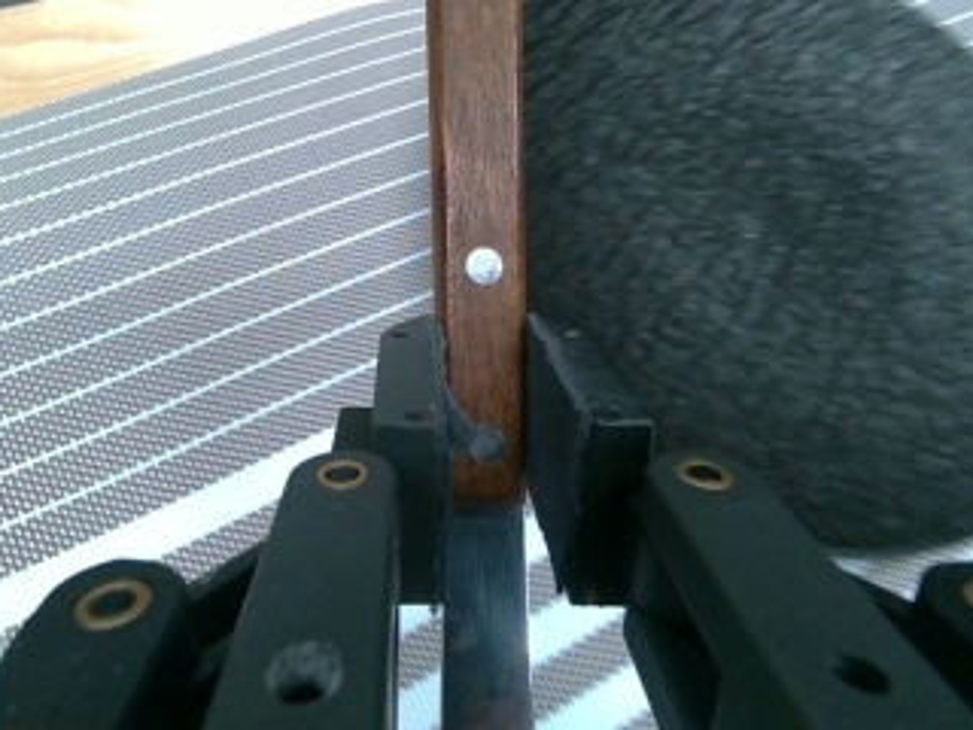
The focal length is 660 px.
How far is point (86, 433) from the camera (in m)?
0.17
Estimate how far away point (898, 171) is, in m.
0.22
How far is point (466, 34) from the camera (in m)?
0.10
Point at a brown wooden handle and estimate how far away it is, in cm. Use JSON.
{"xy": [475, 104], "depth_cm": 9.4}
